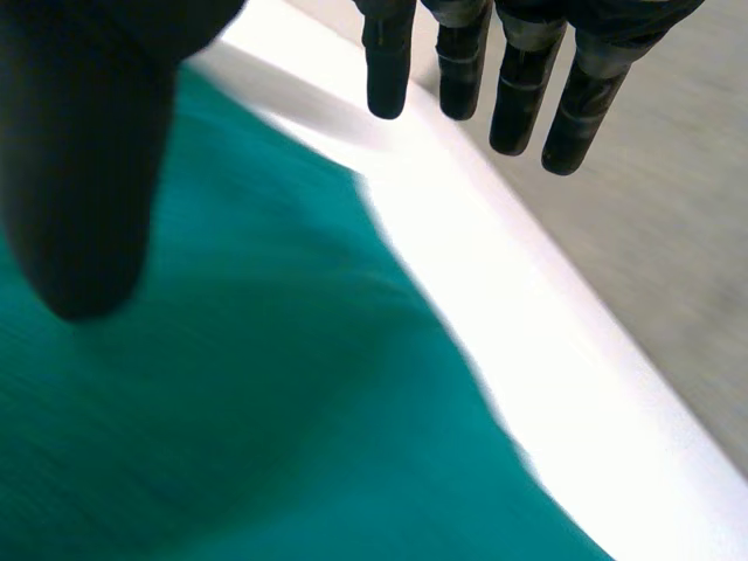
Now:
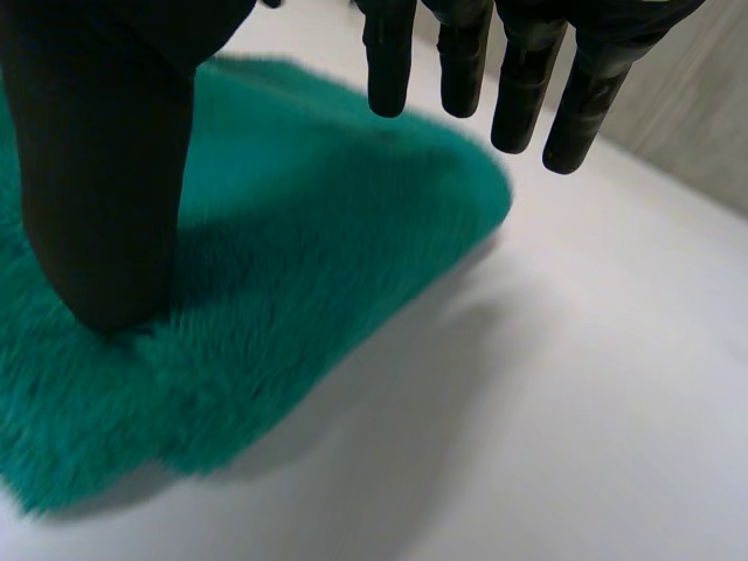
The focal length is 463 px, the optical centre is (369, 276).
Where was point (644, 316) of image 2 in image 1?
[596, 526]
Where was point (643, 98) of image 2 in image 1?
[661, 291]
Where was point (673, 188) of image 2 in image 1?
[662, 389]
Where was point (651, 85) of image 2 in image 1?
[673, 283]
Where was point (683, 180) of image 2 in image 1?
[673, 384]
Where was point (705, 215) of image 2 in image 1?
[684, 430]
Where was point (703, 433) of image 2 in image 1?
out of view
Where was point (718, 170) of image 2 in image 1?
[709, 389]
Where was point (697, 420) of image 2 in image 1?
out of view
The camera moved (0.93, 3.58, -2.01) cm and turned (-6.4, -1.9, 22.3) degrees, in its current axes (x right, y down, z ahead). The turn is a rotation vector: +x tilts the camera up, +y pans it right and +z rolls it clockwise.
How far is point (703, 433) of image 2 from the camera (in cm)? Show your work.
Match in image 1: out of view, so can't triangulate
Depth by eye ≈ 28.6 cm
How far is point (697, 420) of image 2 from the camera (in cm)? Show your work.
Match in image 1: out of view, so can't triangulate
Depth by eye ≈ 29.2 cm
